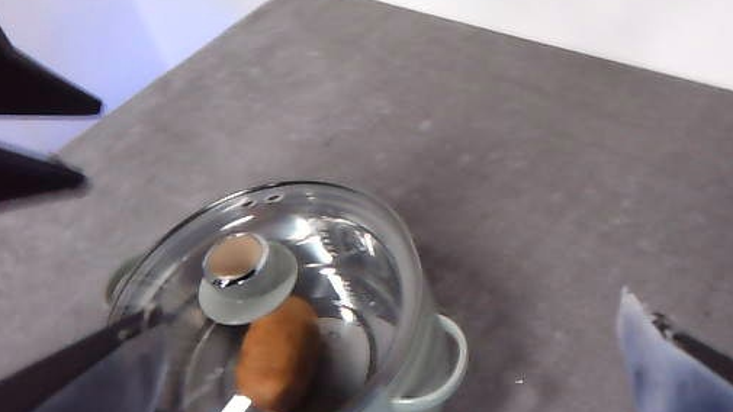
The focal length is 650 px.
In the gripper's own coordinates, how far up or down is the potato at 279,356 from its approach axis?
21.0 centimetres down
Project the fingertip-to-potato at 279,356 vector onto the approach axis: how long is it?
28.9 centimetres
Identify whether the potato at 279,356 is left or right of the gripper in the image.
left
